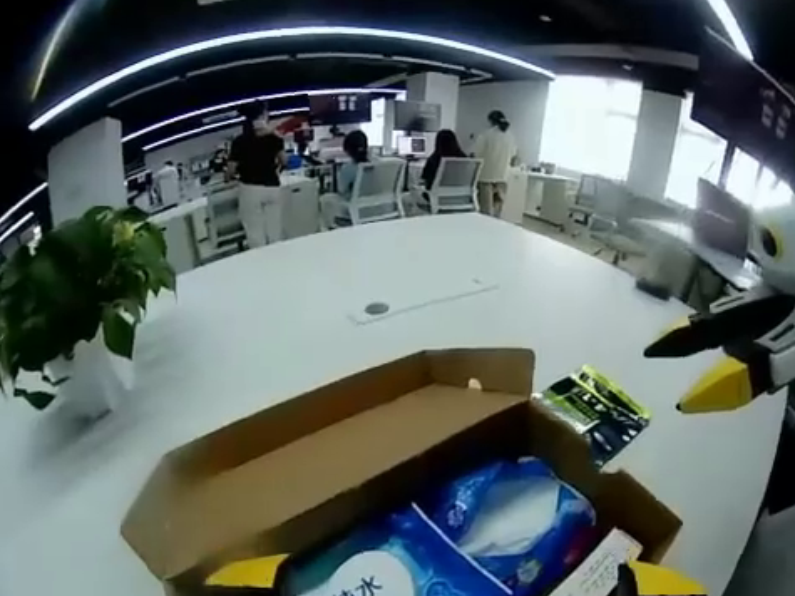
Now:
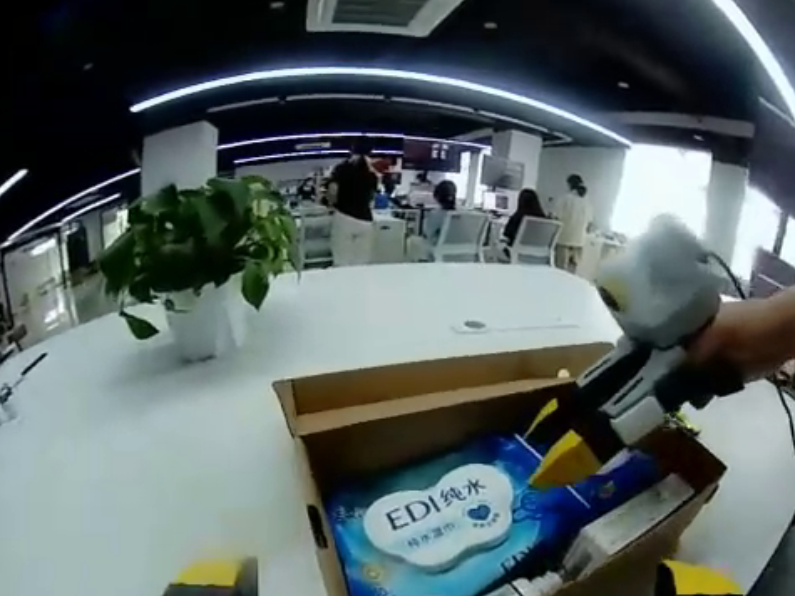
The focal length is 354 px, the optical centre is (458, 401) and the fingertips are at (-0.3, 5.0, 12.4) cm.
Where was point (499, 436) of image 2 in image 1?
[392, 512]
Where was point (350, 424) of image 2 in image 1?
[219, 538]
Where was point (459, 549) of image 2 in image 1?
out of view
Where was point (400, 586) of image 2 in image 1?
out of view
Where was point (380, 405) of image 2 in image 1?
[260, 473]
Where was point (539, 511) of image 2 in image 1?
out of view
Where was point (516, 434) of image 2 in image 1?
[413, 503]
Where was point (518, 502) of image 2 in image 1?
out of view
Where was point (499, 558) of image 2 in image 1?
out of view
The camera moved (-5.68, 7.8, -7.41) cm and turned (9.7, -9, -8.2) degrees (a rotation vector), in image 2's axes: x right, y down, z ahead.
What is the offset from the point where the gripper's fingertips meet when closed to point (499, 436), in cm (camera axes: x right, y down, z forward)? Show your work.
Same point in image 1: (392, 512)
Lens distortion: small
With the camera's turn undone = (392, 512) rotated by (-9.7, 9, 8.2) degrees = (426, 572)
Parallax in y = 572 - 436 = 136 px
Pixels from centre = 572 - 401 = 171 px
Depth = (focal length · move down - pixels from centre · move ahead) / parallax = (354 · 7.8 - 171 · (-7.41)) / 136 = (2761.2 - (-1267.11)) / 136 = 4028.31 / 136 = 29.6 cm
Right of the camera = (x - centre x) · depth / focal length = (499 - 458) · 29.6 / 354 = 3.4 cm
Down from the camera = (y - centre y) · depth / focal length = (436 - 401) · 29.6 / 354 = 2.9 cm
Offset = (right, down, depth) - fingertips = (3.4, 2.9, 29.6) - (-0.3, 5.0, 12.4) = (3.7, -2.1, 17.2) cm
Is that point where the fingertips would close? no
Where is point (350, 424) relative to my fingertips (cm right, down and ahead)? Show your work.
Same point in image 1: (219, 538)
Lens distortion: too large to triangulate
Estimated depth ≈ 22.9 cm
Right of the camera ≈ -7.2 cm
Down from the camera ≈ 1.5 cm
Offset = (right, down, depth) - fingertips = (-7.2, 1.5, 22.9) - (-0.3, 5.0, 12.4) = (-6.9, -3.5, 10.5) cm
Is that point where the fingertips would close? no
